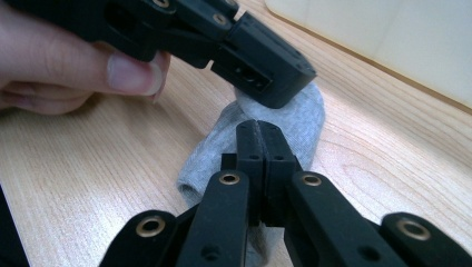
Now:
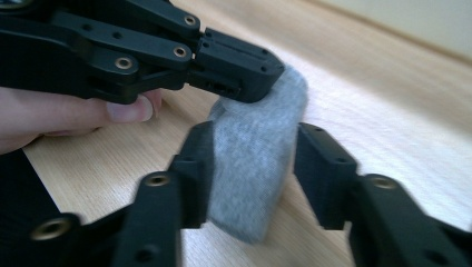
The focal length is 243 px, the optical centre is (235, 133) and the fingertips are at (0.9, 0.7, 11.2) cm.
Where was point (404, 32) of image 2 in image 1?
[407, 76]
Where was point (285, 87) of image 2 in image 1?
[308, 102]
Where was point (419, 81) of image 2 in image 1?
[422, 120]
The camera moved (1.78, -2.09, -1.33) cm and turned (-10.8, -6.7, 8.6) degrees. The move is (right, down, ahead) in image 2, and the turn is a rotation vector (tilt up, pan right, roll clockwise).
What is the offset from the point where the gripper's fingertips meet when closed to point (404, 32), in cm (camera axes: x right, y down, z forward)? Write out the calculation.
Match in image 1: (407, 76)
Lens distortion: small
With the camera's turn undone = (407, 76) rotated by (10.8, 6.7, -8.6) degrees = (454, -17)
Shift in x = 454 − 404 = 50 px
Pixels from centre = 454 − 235 = 219 px
Depth = (focal length × move right − pixels from centre × move ahead) ÷ shift = (243 × 1.78 − 219 × (-1.33)) ÷ 50 = (432.54 − (-291.27)) ÷ 50 = 723.81 ÷ 50 = 14.5 cm
Right of the camera = (x − centre x) × depth ÷ focal length = (404 − 235) × 14.5 ÷ 243 = 10.1 cm
Down from the camera = (y − centre y) × depth ÷ focal length = (32 − 133) × 14.5 ÷ 243 = -6.0 cm
From the fingertips = (right, down, depth) − fingertips = (10.1, -6.0, 14.5) − (0.9, 0.7, 11.2) = (9.2, -6.7, 3.3) cm
Between the fingers? no
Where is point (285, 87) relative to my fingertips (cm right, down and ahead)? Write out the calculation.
Match in image 1: (308, 102)
Lens distortion: small
With the camera's turn undone = (308, 102) rotated by (10.8, 6.7, -8.6) degrees = (335, 37)
Shift in x = 335 − 285 = 50 px
Pixels from centre = 335 − 235 = 100 px
Depth = (focal length × move right − pixels from centre × move ahead) ÷ shift = (243 × 1.78 − 100 × (-1.33)) ÷ 50 = (432.54 − (-133)) ÷ 50 = 565.54 ÷ 50 = 11.3 cm
Right of the camera = (x − centre x) × depth ÷ focal length = (285 − 235) × 11.3 ÷ 243 = 2.3 cm
Down from the camera = (y − centre y) × depth ÷ focal length = (87 − 133) × 11.3 ÷ 243 = -2.1 cm
From the fingertips = (right, down, depth) − fingertips = (2.3, -2.1, 11.3) − (0.9, 0.7, 11.2) = (1.4, -2.8, 0.1) cm
Between the fingers? no
